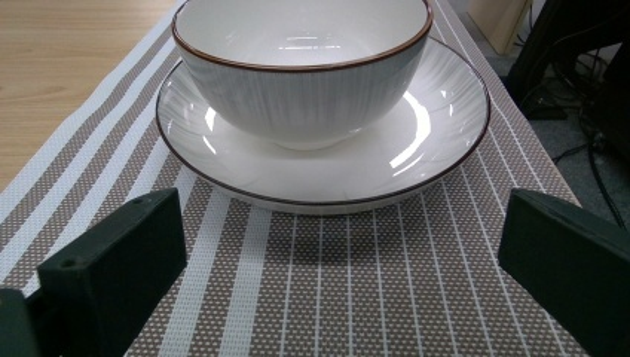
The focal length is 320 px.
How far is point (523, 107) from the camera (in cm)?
126.5
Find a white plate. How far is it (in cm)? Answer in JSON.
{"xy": [348, 177], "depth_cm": 17.0}
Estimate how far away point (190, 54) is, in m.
0.12
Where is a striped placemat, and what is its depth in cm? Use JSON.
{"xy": [381, 281], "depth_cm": 13.6}
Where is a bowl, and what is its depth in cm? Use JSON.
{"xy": [306, 72], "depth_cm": 10.9}
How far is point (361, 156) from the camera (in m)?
0.18
